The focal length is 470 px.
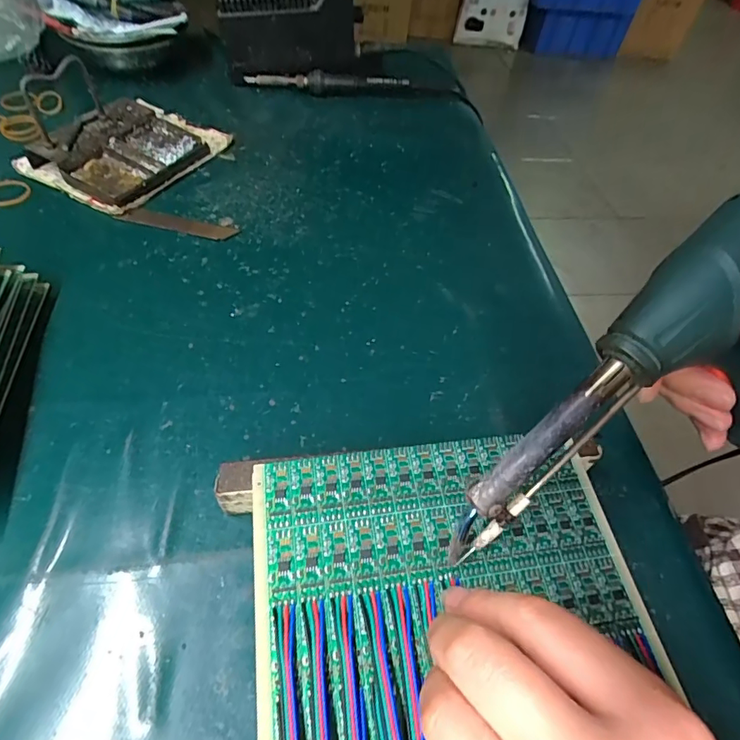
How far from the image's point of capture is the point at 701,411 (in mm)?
227

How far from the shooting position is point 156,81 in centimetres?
52.8

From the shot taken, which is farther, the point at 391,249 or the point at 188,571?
the point at 391,249

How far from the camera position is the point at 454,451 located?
239mm

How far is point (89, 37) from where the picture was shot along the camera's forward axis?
18.98 inches

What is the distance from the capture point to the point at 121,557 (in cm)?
22.9

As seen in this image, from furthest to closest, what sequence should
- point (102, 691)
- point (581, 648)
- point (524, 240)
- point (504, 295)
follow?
point (524, 240) > point (504, 295) > point (102, 691) > point (581, 648)

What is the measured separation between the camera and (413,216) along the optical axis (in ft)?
1.357

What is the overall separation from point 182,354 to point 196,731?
200 millimetres

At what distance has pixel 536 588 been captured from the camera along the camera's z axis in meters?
0.206

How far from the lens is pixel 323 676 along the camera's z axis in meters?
0.182

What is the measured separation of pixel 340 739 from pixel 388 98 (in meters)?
0.586

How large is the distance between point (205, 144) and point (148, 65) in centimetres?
17.1

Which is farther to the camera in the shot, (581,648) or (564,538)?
(564,538)

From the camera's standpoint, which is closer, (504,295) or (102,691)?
(102,691)

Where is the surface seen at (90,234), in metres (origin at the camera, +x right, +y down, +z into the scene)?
(-0.220, -0.107, 0.370)

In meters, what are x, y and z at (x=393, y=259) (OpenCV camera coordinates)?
(0.019, -0.089, 0.377)

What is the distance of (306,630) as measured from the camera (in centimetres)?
19.0

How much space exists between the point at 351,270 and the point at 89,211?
8.78 inches

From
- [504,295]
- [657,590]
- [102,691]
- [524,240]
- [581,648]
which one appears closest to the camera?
[581,648]

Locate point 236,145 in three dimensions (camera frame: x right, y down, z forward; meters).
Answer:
(-0.131, -0.220, 0.460)

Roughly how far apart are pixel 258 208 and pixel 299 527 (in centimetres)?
29.2

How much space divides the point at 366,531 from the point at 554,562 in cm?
8.6
